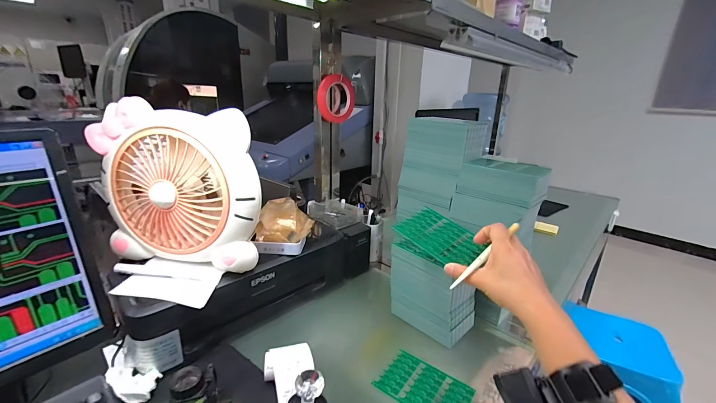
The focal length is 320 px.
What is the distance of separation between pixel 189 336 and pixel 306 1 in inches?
21.21

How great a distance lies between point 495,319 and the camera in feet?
1.993

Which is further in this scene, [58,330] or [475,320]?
[475,320]

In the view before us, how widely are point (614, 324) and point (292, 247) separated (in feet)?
3.787

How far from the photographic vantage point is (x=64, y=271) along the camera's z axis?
41.8cm

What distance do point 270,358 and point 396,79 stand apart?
1.655m

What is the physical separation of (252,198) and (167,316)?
205 mm

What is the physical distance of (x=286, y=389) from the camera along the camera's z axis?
43.9 centimetres

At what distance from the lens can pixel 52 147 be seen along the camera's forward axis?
1.327ft

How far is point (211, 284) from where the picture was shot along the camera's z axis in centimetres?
49.0

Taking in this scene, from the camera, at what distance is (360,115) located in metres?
1.906

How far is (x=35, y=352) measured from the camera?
0.405 m

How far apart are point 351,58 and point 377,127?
1.512 ft

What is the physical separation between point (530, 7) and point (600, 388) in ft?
3.694

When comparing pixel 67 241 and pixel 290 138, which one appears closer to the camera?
pixel 67 241

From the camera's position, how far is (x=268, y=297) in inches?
22.74

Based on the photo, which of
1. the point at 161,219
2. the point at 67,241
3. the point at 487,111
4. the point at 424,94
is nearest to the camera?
the point at 67,241

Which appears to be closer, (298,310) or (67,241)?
(67,241)

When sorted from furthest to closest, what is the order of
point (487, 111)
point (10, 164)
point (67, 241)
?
point (487, 111), point (67, 241), point (10, 164)

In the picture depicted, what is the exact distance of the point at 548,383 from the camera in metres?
0.299

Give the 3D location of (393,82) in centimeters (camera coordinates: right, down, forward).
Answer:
(20.2, -67.7, 181.5)

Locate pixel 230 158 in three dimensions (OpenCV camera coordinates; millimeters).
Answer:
(-187, -64, 470)

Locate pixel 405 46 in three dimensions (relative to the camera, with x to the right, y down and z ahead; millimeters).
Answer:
(251, -818, 1682)
